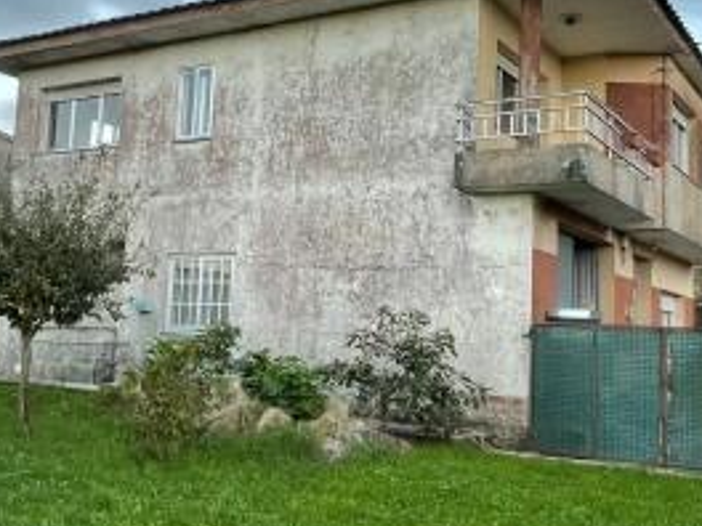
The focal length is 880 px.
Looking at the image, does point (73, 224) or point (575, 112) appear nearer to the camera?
point (73, 224)

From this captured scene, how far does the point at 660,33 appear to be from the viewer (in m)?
15.7

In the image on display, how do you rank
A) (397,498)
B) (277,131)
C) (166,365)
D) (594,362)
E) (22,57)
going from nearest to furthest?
(397,498) < (166,365) < (594,362) < (277,131) < (22,57)

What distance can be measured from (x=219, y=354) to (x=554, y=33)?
8357 mm

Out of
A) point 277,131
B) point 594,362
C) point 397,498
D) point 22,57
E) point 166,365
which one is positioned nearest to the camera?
point 397,498

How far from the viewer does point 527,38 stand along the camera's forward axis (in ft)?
43.6

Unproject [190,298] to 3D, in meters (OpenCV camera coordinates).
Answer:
(-2.94, 0.64, 15.96)

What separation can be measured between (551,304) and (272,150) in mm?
5341

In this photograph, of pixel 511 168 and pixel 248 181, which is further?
pixel 248 181

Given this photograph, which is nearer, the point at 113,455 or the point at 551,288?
the point at 113,455

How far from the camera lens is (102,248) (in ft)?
37.2

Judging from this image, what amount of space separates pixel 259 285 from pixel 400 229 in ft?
9.31

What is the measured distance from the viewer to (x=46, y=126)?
18.4 metres

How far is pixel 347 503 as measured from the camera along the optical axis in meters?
7.79

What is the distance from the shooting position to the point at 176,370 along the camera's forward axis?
9.96m

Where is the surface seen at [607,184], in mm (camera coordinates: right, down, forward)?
(3731, -1163, 13000)

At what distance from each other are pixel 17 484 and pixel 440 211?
766 cm

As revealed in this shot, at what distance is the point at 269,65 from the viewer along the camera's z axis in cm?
1532

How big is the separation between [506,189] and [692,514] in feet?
18.0

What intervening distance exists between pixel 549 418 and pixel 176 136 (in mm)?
8456

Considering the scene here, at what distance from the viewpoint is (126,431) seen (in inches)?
436

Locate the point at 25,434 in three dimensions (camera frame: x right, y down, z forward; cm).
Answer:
(-396, 207, 1061)

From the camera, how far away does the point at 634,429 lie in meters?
12.0
